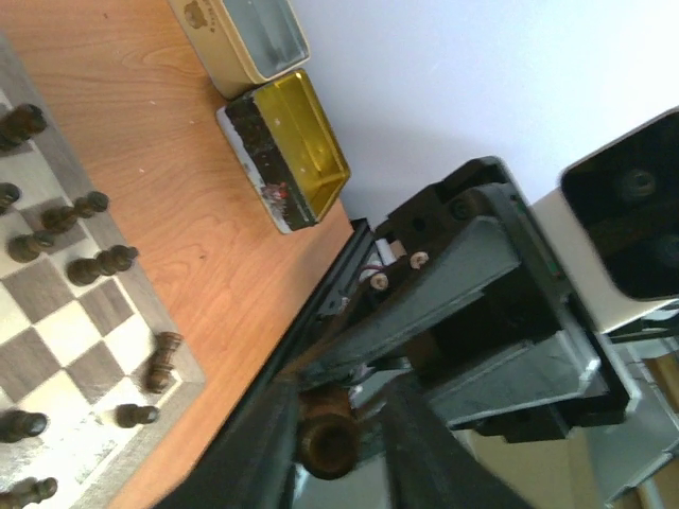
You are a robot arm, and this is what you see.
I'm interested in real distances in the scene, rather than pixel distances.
How far are the point at <558, 32> and the point at <365, 67> from each other? Reply in plain English.
I'd say 0.282 meters.
The point at <456, 281> is how far from the point at <310, 170>? Reply in plain English.
The distance is about 0.533 meters.
Find which of the point at <456, 281> and the point at <558, 32> lies farther from the camera. Reply in plain English.
The point at <558, 32> is farther.
